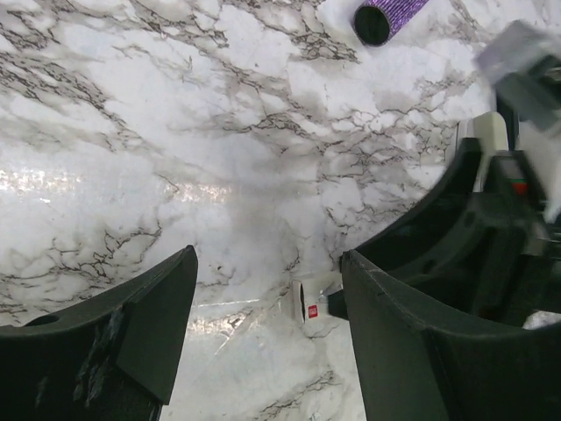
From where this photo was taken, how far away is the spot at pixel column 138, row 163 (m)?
The depth is 0.199 m.

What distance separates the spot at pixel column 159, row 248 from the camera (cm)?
I'd say 20.5 cm.

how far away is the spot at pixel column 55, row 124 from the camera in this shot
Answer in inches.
Estimated at 7.0 in.

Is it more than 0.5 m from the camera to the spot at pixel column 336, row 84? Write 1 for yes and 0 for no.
0

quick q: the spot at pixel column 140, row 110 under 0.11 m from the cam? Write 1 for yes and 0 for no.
0

